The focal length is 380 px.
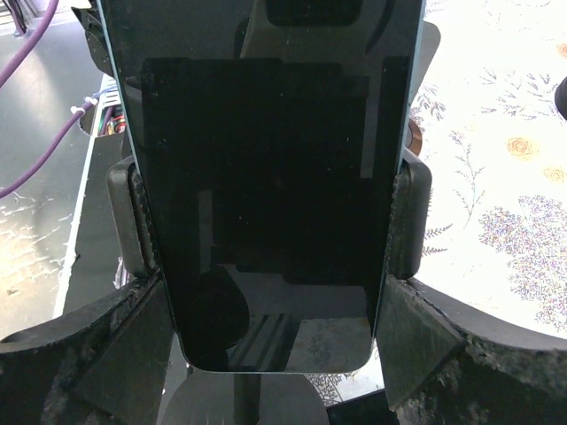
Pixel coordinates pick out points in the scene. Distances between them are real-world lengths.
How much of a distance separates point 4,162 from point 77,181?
119 millimetres

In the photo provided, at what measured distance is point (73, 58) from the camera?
22.74 inches

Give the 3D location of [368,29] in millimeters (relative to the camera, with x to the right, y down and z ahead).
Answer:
(19, -41, 86)

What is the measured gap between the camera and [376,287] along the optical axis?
0.394 feet

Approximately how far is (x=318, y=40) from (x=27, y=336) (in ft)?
0.285

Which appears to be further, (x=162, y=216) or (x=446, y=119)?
(x=446, y=119)

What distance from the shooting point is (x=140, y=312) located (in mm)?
100

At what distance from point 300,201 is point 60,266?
35.6 cm

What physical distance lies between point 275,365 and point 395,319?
0.053m

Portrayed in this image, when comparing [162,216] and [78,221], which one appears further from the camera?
[78,221]

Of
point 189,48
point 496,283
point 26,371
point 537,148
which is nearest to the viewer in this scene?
point 26,371

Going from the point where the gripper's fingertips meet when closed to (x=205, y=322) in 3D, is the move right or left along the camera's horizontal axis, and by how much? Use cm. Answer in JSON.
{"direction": "left", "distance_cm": 2.3}

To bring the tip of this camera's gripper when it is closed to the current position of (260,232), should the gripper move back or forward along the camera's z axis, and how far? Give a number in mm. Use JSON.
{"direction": "back", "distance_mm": 38}

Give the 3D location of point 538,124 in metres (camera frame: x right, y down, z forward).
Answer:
(0.275, -0.095, 0.416)

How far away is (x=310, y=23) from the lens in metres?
0.086

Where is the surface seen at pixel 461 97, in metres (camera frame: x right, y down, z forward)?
(0.207, -0.134, 0.449)

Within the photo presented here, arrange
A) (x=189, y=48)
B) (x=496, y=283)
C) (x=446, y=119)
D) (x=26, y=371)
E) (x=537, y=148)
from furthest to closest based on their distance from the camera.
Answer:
(x=446, y=119)
(x=537, y=148)
(x=496, y=283)
(x=189, y=48)
(x=26, y=371)

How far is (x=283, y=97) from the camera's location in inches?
3.66

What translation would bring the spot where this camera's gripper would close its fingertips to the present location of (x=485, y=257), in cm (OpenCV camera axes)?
(18.2, 1.9, 19.0)

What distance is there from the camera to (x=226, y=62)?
0.292 ft

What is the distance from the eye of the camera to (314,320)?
0.128 metres

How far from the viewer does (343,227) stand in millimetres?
110

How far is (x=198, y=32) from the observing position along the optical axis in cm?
8.6

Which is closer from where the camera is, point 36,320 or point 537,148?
point 36,320

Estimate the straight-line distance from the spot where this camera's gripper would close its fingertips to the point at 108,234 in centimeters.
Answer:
29.9

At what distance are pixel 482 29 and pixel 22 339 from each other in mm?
609

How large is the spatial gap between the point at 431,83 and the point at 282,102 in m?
0.435
